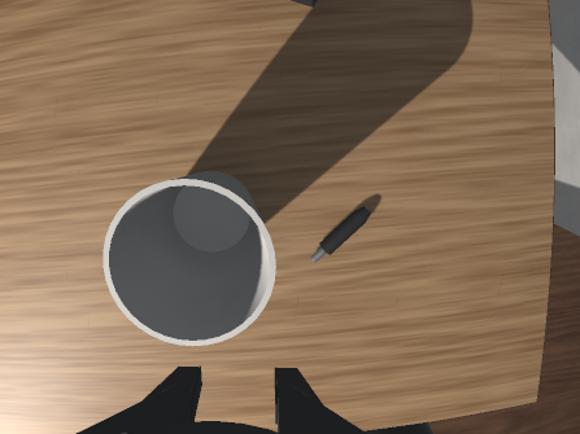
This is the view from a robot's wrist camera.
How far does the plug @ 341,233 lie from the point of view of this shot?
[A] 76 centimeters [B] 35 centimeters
[B]
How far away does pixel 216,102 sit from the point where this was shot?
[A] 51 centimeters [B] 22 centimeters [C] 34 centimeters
[C]
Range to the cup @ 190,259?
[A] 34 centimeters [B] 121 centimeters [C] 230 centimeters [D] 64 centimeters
[A]
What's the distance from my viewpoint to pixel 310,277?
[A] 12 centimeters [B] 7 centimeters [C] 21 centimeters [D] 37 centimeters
[D]
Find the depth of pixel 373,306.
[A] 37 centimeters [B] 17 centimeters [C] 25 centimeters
[A]
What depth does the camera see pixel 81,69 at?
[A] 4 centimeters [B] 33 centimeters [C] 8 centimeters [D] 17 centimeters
[B]
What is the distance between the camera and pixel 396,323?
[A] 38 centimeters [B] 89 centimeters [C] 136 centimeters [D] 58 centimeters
[A]
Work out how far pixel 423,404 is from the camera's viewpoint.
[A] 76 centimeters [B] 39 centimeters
[B]
